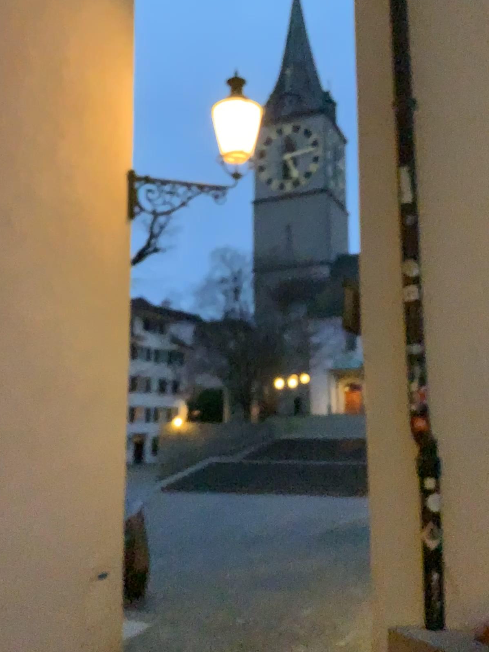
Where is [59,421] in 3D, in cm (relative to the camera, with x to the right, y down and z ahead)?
(-131, 68, 469)

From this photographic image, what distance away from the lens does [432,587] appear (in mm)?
3580

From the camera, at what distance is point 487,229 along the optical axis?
3613 mm

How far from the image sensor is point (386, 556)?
3552mm

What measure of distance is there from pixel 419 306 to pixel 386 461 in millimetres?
899

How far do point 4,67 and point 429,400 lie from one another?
343 centimetres

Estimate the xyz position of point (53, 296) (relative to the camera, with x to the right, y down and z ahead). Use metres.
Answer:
(-1.36, -0.21, 4.73)

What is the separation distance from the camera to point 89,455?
16.4 ft

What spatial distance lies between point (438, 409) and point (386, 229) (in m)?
1.05

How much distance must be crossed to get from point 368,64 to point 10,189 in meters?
2.40

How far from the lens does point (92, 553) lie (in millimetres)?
4937

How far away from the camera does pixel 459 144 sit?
374cm

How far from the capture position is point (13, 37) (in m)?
4.51

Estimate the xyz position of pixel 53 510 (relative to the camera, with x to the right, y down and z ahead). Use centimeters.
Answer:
(-132, 127, 456)

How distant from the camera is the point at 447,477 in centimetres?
353

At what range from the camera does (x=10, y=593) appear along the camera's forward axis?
4153 millimetres

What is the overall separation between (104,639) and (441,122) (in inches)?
168

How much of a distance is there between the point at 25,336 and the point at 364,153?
2.48m
